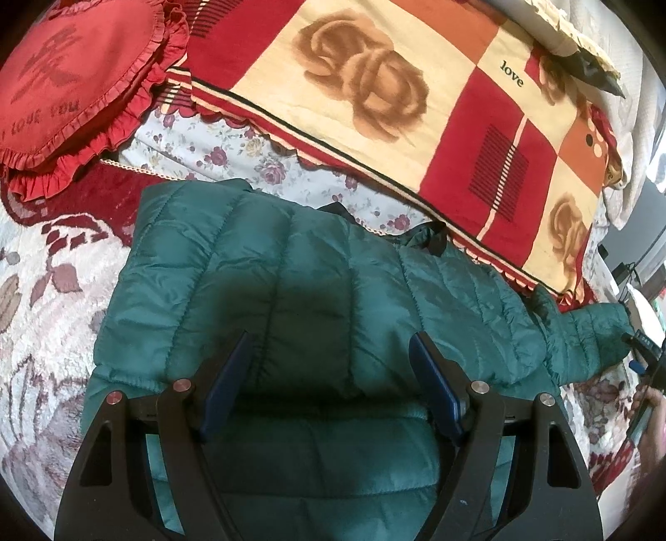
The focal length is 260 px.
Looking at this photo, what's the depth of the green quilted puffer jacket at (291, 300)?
Approximately 14.8 centimetres
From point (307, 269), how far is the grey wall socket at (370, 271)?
Not in this picture
